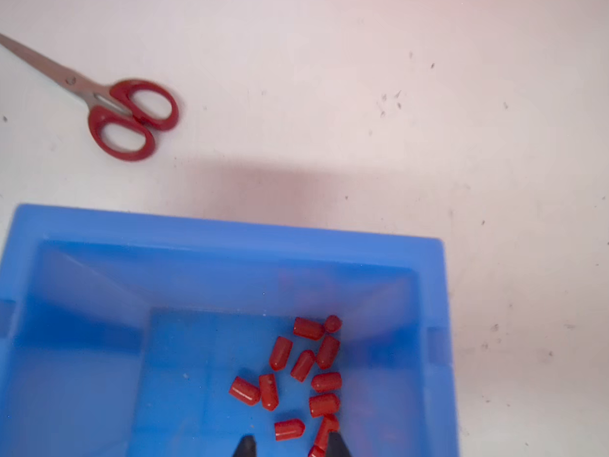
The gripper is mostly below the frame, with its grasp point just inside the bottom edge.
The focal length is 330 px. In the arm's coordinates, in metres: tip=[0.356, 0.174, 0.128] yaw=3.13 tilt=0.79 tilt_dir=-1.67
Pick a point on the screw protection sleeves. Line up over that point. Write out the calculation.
Screw protection sleeves: at (325, 405)
Where the gripper would land: (278, 413)
Gap right in the picture ~ 0.029 m
Gap up in the picture ~ 0.005 m
Picture right, in the arm's axes = (cos(yaw), sin(yaw)) = (cos(3.13), sin(3.13)) = (-1.000, 0.012)
Picture up, in the arm's axes = (-sin(yaw), cos(yaw)) = (-0.012, -1.000)
Move = gap right * picture right + gap up * picture up = 0.029 * (-1.000, 0.012) + 0.005 * (-0.012, -1.000) = (-0.029, -0.005) m
Target = tip + move = (0.356, 0.174) + (-0.029, -0.005) = (0.327, 0.169) m
Distance to move = sqrt((-0.029)**2 + (-0.005)**2) = 0.029 m
Lined up before the move (within 0.02 m)? 0.029 >= 0.02, so no
